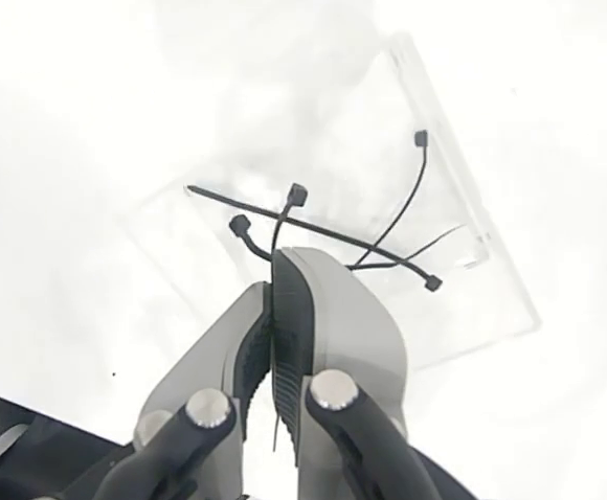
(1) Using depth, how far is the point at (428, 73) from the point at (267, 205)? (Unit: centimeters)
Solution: I get 6.8 cm.
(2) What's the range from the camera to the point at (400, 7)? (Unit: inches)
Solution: I'd estimate 5.7 in.
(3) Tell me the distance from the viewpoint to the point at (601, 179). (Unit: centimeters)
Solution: Around 16.1 cm.
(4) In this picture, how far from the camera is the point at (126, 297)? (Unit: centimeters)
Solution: Close to 19.7 cm.
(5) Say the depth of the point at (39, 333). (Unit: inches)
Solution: I'd say 8.3 in.
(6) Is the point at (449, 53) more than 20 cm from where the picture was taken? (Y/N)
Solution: N
